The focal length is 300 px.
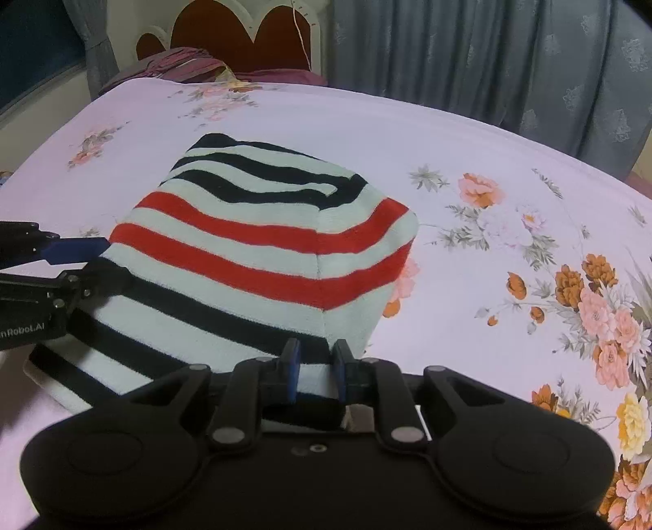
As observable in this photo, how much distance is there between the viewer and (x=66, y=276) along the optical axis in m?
0.15

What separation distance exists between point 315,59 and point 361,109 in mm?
1389

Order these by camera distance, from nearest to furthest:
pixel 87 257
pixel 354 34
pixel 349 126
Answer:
pixel 87 257
pixel 349 126
pixel 354 34

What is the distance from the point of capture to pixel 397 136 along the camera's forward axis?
1.248ft

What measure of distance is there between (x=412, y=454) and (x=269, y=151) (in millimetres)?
282

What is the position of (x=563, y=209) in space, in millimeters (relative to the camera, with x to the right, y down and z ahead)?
(321, -96, 304)

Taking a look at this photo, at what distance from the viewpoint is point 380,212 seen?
239 mm

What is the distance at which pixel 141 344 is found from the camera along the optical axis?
0.16m

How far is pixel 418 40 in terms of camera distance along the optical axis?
1110 mm

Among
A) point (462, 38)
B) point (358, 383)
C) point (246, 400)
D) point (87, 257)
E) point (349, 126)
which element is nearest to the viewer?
point (246, 400)

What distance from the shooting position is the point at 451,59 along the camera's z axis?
111.9 centimetres

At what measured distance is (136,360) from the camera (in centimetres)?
15.5

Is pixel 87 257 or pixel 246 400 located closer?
pixel 246 400

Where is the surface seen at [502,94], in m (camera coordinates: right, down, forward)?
(0.886, -0.929, 1.102)

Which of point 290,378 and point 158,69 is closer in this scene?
point 290,378

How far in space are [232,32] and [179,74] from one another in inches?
23.18

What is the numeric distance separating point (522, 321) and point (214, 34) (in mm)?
2152

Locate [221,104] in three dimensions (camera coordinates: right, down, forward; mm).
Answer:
(-185, -322, 463)

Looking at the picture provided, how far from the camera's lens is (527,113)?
105.3cm

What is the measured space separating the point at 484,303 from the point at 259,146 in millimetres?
254

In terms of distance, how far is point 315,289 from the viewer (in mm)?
187

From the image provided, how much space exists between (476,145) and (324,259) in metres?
0.34

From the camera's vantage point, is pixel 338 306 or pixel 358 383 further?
pixel 338 306
